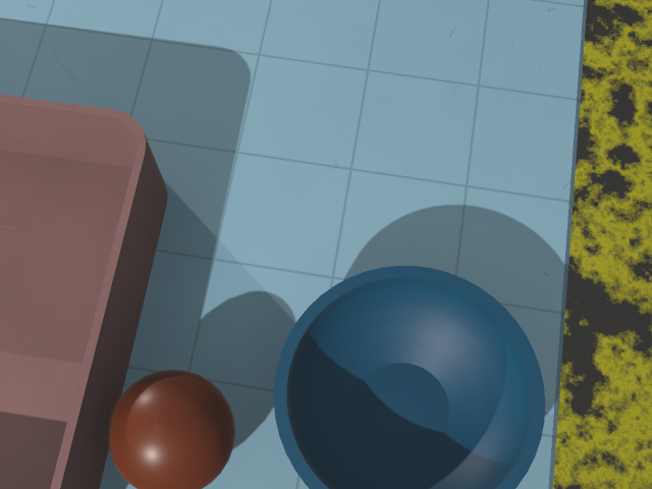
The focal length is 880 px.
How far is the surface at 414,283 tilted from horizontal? Approximately 80°
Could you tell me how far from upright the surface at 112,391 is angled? Approximately 0°
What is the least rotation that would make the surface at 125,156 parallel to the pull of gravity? Approximately 0°
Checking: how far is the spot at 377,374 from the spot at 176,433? Approximately 82 millimetres
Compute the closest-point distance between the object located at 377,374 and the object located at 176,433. Approximately 15 millimetres
